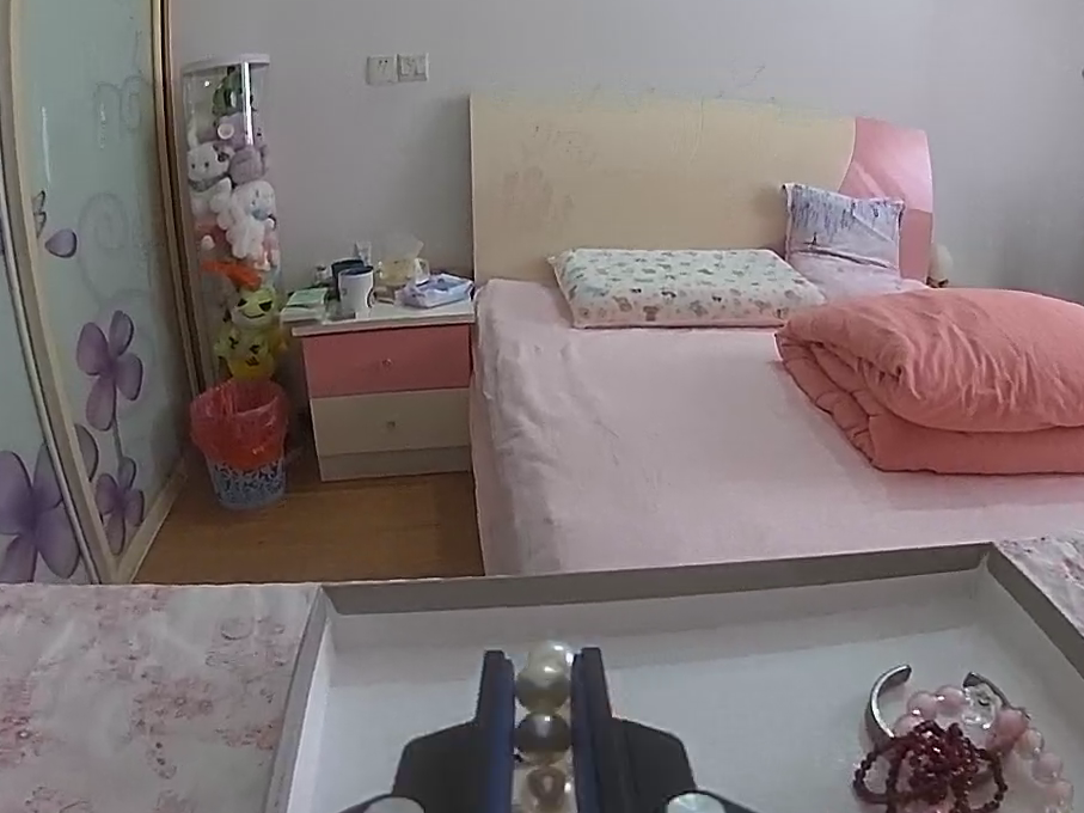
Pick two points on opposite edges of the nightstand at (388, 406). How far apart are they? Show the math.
Real size ≈ 46.3 cm
Opposite edges: (381, 303), (394, 473)
Size in pixels = sqrt((394 - 381)^2 + (473 - 303)^2) = 170 px
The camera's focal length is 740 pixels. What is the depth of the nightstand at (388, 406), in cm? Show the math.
Depth = focal length * real size / size in pixels = 740 * 46.3 / 170 = 201.5 cm
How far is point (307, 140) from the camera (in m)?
1.853
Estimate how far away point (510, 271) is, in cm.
203.1
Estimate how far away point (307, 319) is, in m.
1.744
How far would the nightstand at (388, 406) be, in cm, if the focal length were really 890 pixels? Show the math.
Depth = focal length * real size / size in pixels = 890 * 46.3 / 170 = 242.4 cm
